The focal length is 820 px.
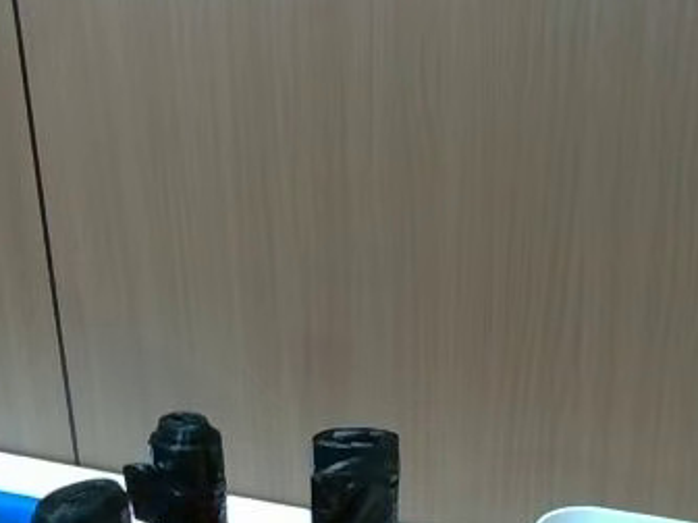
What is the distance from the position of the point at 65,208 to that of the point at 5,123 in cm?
8.3

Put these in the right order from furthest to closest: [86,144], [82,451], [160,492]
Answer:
[82,451] > [86,144] > [160,492]

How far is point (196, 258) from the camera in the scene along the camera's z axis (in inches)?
25.93

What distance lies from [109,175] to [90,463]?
10.53 inches

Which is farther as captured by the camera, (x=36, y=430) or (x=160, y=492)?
(x=36, y=430)

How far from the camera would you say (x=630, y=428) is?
556 millimetres

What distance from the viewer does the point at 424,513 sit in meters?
0.634

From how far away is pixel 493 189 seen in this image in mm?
556

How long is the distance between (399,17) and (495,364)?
0.813 feet

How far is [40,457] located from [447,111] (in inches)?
19.71

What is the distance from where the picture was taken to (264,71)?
23.69 inches

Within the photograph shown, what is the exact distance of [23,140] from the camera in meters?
0.694

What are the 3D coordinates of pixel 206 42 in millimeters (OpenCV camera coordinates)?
(-101, -157, 615)

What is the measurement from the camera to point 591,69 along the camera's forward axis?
516 mm

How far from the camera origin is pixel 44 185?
2.290 feet

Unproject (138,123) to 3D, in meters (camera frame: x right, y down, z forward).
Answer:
(-0.160, -0.105, 0.652)

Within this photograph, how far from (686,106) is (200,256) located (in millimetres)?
372

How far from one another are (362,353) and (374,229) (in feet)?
0.320

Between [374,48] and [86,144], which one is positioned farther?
[86,144]

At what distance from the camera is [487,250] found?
0.568 metres

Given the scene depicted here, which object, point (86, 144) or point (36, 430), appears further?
point (36, 430)

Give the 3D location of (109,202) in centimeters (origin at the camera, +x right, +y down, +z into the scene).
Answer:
(-19.1, -4.6, 67.8)

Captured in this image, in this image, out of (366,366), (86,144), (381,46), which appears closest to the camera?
(381,46)
